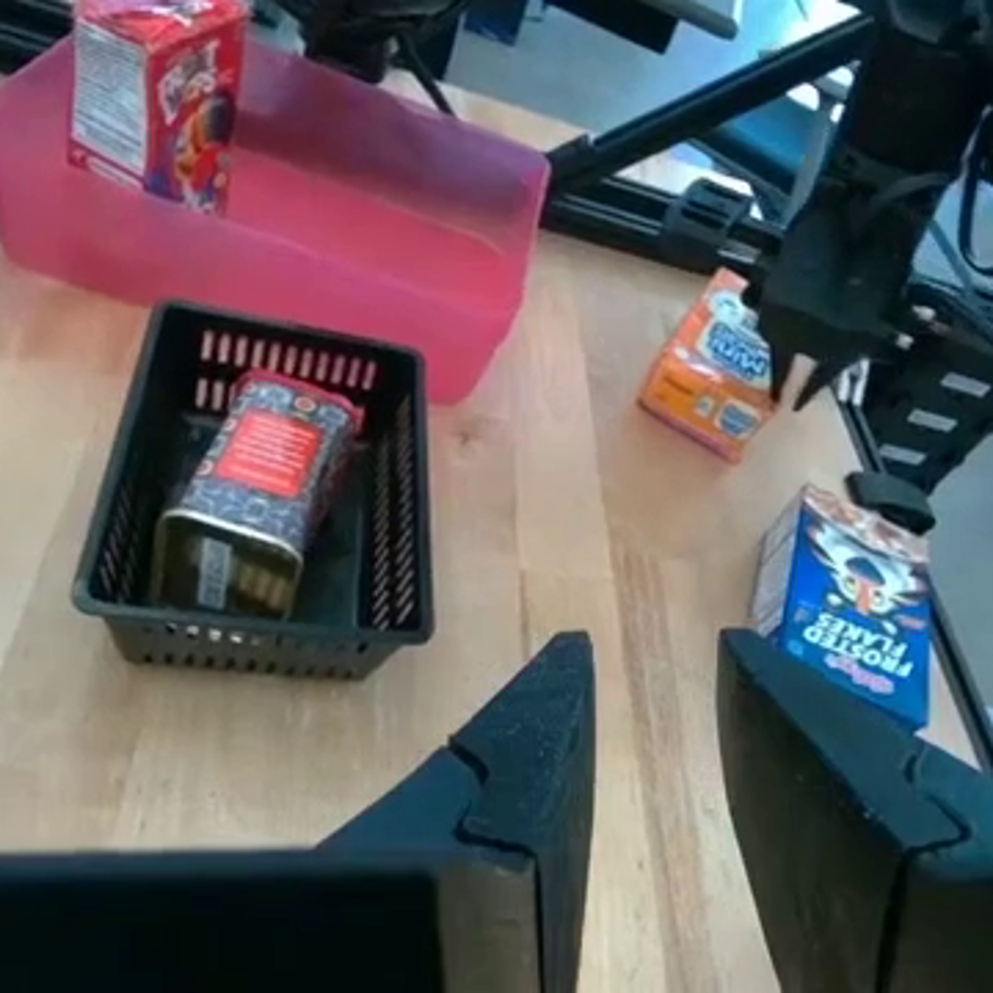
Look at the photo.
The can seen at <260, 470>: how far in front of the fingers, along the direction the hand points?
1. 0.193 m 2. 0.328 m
1
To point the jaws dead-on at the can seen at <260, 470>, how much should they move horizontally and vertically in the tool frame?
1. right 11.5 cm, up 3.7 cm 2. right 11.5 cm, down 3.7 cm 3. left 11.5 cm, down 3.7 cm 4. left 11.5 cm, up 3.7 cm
3
